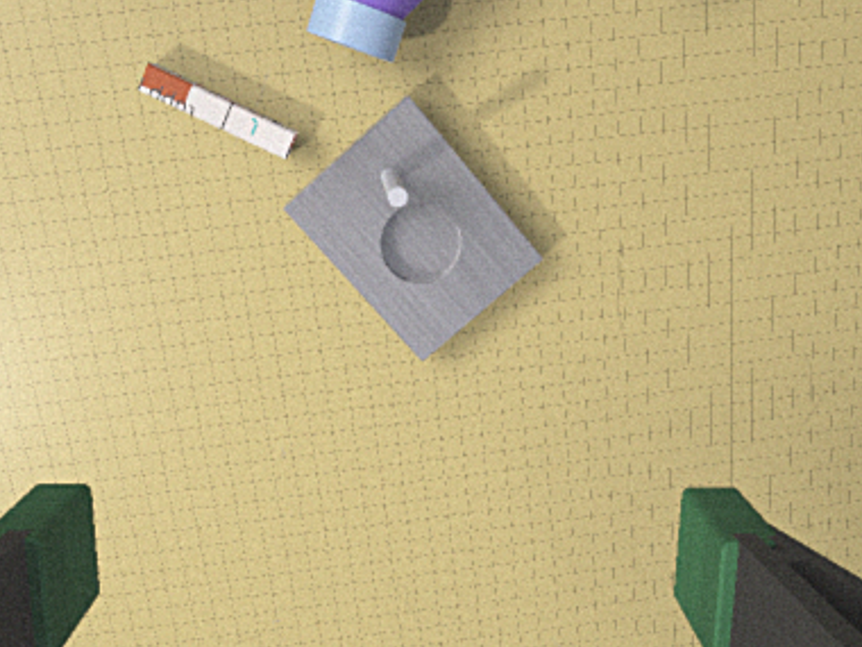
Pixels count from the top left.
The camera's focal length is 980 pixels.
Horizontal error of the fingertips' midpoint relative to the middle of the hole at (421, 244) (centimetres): 2.5
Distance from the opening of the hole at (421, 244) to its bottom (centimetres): 0.8
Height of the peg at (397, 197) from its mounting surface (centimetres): 5.9
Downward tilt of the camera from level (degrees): 75
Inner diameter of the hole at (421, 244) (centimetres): 2.9
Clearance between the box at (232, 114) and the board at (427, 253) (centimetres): 1.2
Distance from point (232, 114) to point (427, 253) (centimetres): 8.4
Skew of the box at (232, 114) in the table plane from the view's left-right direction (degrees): 26
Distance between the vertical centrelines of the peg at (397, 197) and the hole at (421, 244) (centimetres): 2.6
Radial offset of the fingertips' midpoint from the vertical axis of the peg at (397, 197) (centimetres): 3.9
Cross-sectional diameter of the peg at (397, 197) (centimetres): 0.6
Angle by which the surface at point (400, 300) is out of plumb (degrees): 90
